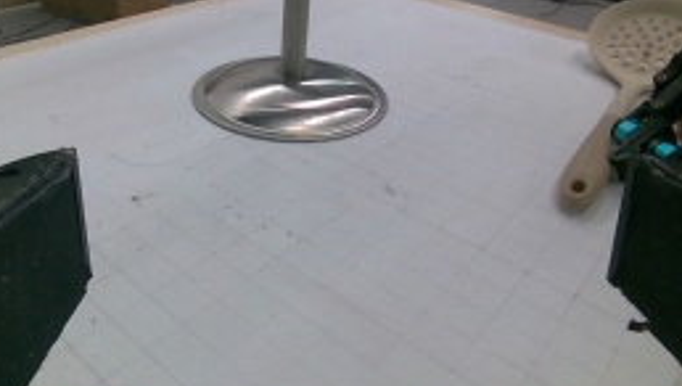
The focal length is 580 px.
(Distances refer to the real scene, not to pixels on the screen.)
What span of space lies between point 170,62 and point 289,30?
4.98 inches

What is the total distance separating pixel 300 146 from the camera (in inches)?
14.96

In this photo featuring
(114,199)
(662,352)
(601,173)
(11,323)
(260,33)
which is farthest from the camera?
(260,33)

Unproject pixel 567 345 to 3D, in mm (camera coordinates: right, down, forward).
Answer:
(97, 65, 264)

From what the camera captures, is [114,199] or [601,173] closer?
[114,199]

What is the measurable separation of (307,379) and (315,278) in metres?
0.057

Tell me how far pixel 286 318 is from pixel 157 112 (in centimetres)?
21.3

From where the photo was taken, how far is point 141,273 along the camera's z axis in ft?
0.878

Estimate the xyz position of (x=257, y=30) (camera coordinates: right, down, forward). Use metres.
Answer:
(-0.085, -0.164, 0.565)

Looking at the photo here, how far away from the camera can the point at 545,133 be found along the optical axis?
431 mm

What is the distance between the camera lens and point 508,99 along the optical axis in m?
0.480

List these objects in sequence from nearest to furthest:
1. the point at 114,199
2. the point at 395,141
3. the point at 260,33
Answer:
the point at 114,199 → the point at 395,141 → the point at 260,33

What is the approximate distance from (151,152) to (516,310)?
0.229 meters

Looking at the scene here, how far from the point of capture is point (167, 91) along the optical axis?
0.429 m

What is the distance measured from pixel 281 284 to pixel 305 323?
0.026 metres

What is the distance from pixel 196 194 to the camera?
323 millimetres

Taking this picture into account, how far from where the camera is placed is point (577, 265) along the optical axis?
309 millimetres

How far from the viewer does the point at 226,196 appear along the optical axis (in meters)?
0.325

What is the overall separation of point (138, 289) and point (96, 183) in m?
0.093

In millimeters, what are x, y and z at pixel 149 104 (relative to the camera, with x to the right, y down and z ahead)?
(-142, -65, 409)

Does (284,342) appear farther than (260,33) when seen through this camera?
No

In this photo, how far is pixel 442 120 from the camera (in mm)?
434

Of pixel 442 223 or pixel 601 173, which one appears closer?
pixel 442 223
